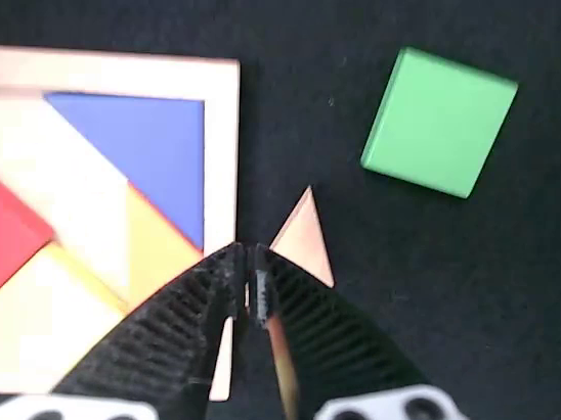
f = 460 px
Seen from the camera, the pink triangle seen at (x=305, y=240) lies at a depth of 154 mm.
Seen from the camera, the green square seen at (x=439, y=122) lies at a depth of 140 mm.
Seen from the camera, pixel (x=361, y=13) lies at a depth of 139 mm.
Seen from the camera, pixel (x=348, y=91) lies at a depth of 146 mm.
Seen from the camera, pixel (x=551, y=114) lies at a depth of 152 mm.
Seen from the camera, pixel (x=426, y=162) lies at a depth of 144 mm.
